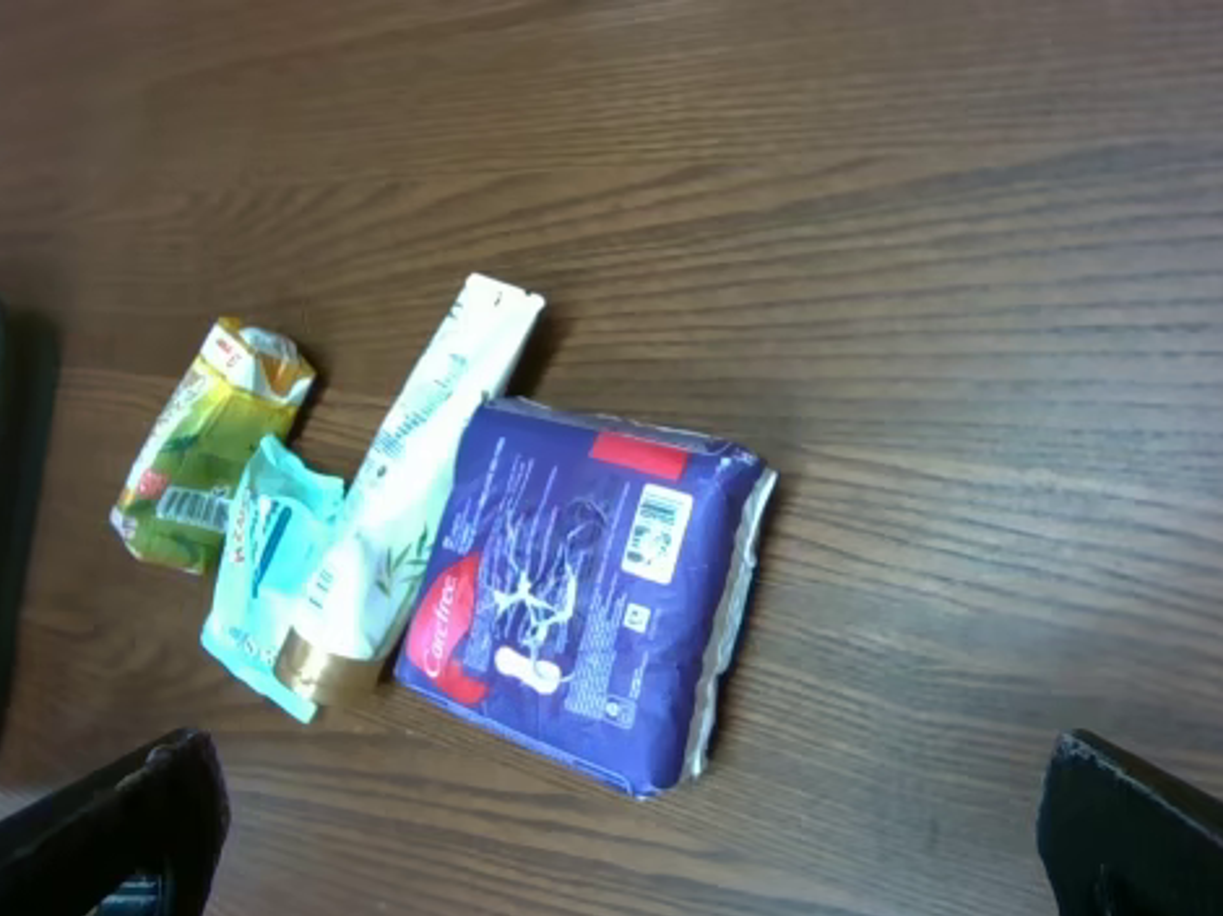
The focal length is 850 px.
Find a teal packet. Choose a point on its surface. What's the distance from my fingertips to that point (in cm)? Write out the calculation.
Where the fingertips would meet: at (625, 775), depth ~ 9.5 cm
Teal packet: at (284, 508), depth ~ 42.7 cm
Forward = object depth - fingertip depth = 42.7 - 9.5 = 33.2 cm
Right of the fingertips ~ -17.3 cm
Down from the fingertips ~ -1.3 cm
Straight-line distance = sqrt(forward**2 + right**2 + down**2) = sqrt(33.2**2 + (-17.3)**2 + (-1.3)**2) = 37.5 cm
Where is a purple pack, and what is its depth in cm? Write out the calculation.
Pixel: (586, 584)
Opposite edges: (541, 749), (626, 422)
Size in the image = sqrt((626 - 541)**2 + (749 - 422)**2) = 338 px
True size ~ 12.5 cm
Distance = focal length * true size / size in the image = 850 * 12.5 / 338 = 31.4 cm
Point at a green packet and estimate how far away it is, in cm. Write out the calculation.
Pixel: (245, 386)
Opposite edges: (149, 560), (271, 334)
Size in the image = sqrt((271 - 149)**2 + (560 - 334)**2) = 257 px
True size ~ 13.4 cm
Distance = focal length * true size / size in the image = 850 * 13.4 / 257 = 44.3 cm
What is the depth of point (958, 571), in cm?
30.6
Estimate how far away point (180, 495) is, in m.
0.45
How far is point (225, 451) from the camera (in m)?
0.45
